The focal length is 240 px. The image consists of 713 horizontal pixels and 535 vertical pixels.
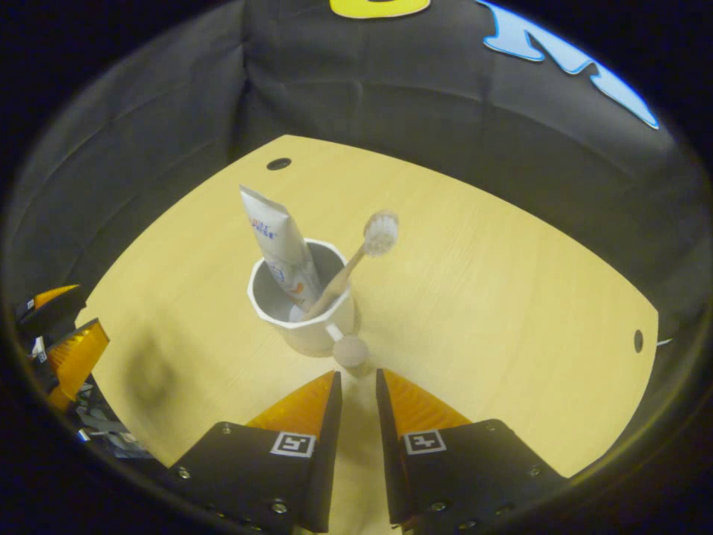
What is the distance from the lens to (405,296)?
303mm

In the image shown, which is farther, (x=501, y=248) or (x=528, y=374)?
(x=501, y=248)

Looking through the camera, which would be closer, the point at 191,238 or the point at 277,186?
the point at 191,238

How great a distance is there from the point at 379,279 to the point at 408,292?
0.139ft

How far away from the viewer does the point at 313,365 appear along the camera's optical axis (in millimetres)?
247

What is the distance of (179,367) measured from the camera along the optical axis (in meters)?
0.242

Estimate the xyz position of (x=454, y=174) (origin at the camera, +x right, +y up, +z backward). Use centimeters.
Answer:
(22.5, 24.9, -50.3)

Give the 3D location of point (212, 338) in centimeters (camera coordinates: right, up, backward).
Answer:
(-19.0, -10.1, -26.7)

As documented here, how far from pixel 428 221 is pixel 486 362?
0.844 feet

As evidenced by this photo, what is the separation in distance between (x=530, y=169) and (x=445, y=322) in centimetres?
39.7

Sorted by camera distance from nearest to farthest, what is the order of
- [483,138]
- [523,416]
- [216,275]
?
[523,416] → [216,275] → [483,138]

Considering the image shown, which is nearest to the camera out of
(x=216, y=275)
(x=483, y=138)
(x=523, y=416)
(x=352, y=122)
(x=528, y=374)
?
(x=523, y=416)

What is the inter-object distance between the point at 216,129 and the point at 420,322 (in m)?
1.243

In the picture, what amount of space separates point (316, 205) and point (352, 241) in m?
0.118

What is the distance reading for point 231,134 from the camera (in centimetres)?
87.0

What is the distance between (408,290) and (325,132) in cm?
65.7

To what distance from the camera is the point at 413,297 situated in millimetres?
301

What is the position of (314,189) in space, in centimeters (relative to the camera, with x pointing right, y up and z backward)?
(-7.8, 17.0, -44.3)

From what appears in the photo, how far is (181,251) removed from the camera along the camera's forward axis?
0.367m

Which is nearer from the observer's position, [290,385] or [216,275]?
[290,385]

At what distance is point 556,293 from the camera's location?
0.983 ft

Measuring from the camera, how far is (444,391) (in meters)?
0.228

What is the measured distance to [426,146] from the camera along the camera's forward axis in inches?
19.74
